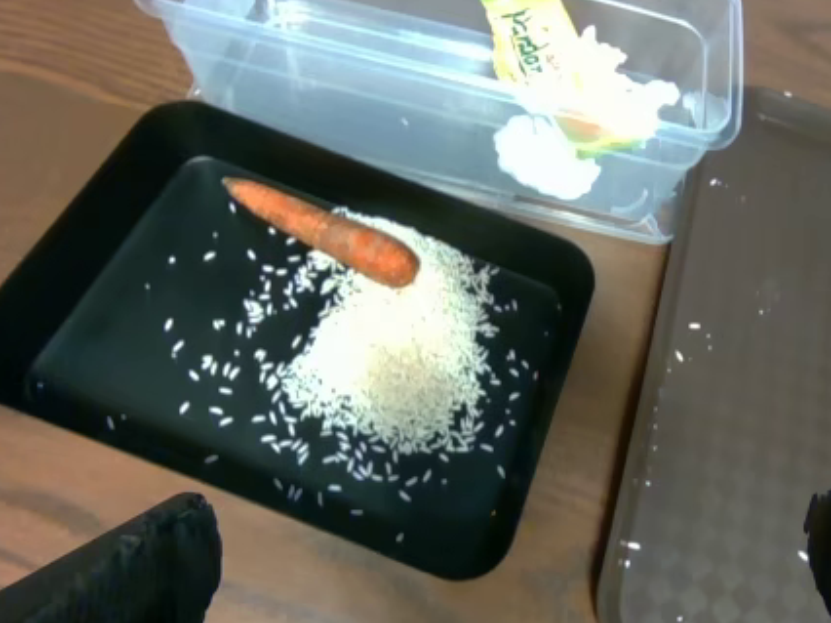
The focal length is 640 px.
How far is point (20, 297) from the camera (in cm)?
31.1
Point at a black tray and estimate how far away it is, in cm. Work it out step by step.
Position in the image: (65, 356)
Endpoints: (50, 230), (548, 426)
Size in the image = √((548 - 50)² + (426 - 230)²) = 535 px
Real size ≈ 27.5 cm
Distance from the camera = focal length × real size / size in the image = 640 × 27.5 / 535 = 32.9 cm
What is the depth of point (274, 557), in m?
0.305
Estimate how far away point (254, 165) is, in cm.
38.5
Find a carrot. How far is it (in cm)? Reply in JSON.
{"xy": [334, 233], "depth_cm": 35.5}
